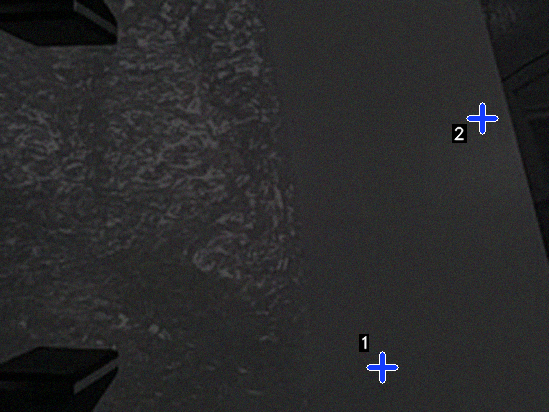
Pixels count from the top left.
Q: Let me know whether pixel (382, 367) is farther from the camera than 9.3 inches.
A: yes
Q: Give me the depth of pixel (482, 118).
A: roughly 15.4 inches
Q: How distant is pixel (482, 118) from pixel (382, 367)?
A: roughly 9.0 inches
